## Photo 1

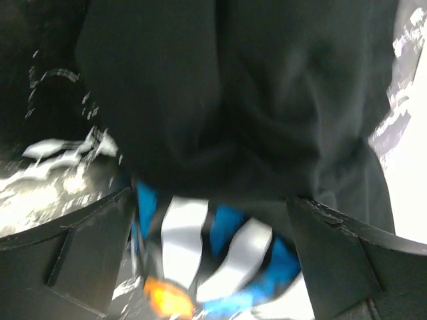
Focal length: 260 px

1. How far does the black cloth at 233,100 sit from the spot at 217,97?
8 millimeters.
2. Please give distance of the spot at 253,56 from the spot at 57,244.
105 millimeters.
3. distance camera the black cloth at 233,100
126 millimeters.
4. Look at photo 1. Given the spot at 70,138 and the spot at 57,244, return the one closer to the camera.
The spot at 57,244.
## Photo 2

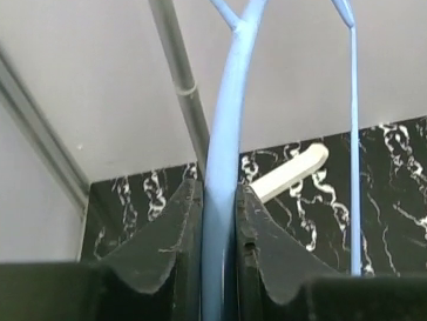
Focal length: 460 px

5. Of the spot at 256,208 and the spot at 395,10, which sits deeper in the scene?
The spot at 395,10.
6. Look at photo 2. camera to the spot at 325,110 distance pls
718 millimeters.
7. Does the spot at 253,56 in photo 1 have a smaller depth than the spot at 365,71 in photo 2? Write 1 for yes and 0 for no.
1
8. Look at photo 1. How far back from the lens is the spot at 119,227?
129 millimeters.
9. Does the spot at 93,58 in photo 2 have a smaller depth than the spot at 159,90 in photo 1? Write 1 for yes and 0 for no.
0
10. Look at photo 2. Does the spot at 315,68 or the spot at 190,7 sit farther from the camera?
The spot at 315,68.
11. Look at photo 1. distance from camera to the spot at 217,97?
126 millimeters.
